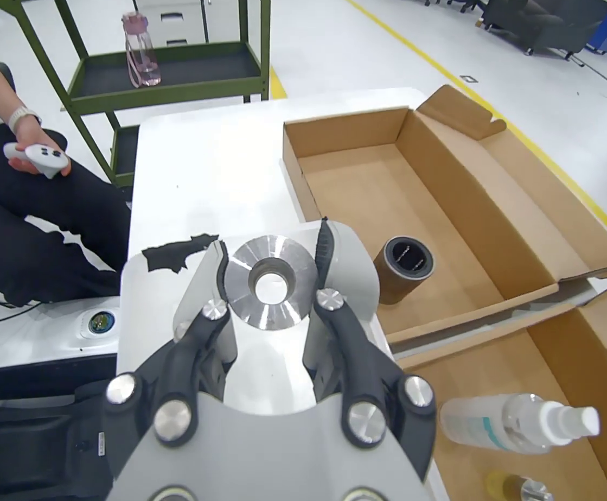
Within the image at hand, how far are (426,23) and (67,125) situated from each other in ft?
11.090

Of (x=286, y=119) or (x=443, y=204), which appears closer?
(x=443, y=204)

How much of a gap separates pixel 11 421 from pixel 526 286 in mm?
876

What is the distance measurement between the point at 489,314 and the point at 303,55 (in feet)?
7.529

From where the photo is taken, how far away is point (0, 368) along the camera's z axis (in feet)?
1.343

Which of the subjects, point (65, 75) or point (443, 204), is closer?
point (443, 204)

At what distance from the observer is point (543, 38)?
226.3 centimetres

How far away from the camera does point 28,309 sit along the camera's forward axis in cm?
47.3

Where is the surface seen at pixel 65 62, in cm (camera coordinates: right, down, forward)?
(-179.3, -142.4, 162.2)

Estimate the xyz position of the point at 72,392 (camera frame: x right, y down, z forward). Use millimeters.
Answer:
(-514, 319, 516)

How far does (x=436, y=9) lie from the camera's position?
294.4 centimetres

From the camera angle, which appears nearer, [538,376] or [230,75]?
[538,376]

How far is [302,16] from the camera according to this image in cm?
236.7

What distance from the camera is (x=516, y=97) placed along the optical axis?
72.62 inches

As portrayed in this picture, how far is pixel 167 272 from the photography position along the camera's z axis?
0.776 feet

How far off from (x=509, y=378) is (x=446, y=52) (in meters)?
2.817

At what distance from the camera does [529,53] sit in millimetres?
2377

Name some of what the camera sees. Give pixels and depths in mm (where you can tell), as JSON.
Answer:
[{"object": "black cylinder", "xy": [403, 271], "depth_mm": 257}, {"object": "silver disc", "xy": [291, 271]}, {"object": "black tape", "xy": [179, 254], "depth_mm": 220}, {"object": "spray bottle", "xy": [506, 423], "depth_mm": 177}]
